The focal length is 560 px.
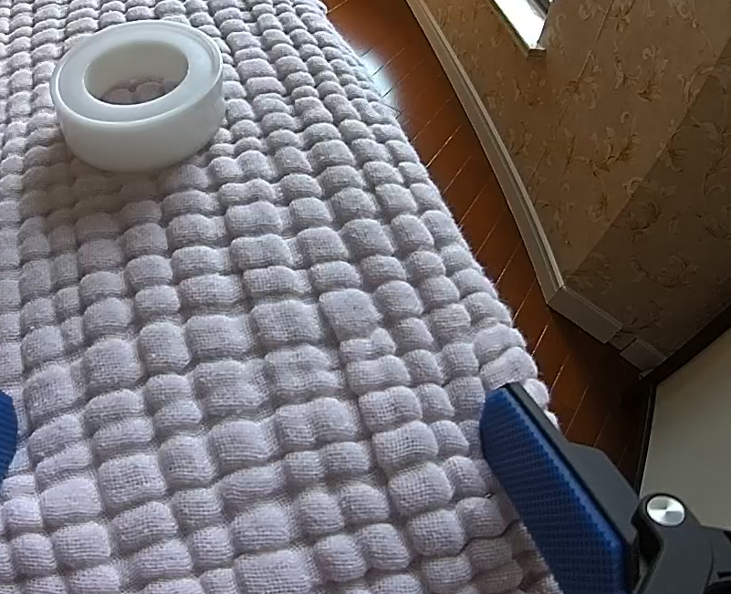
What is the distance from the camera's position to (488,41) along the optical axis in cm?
124.4

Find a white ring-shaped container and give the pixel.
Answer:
[141,102]

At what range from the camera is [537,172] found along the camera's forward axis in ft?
3.792

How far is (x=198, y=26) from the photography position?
167 millimetres

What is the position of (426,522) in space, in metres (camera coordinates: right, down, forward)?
(0.013, 0.043, 0.102)

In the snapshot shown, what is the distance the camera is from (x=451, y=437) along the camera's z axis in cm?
11.1

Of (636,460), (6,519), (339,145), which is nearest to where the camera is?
(6,519)

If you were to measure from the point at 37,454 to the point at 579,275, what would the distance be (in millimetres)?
1054

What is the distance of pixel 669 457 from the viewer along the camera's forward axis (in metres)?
0.856

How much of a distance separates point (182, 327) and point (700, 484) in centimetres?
90.7

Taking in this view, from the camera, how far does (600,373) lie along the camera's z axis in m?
1.067

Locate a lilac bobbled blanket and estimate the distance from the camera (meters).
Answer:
(246, 321), 0.117 meters

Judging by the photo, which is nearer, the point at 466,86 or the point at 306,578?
the point at 306,578

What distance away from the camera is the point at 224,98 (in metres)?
0.148

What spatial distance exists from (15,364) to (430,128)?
1.367 m

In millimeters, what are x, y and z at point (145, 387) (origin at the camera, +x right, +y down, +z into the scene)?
(-43, 19, 106)

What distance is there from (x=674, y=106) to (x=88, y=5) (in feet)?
2.697

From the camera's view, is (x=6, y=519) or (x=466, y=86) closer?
(x=6, y=519)

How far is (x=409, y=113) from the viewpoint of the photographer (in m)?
1.391
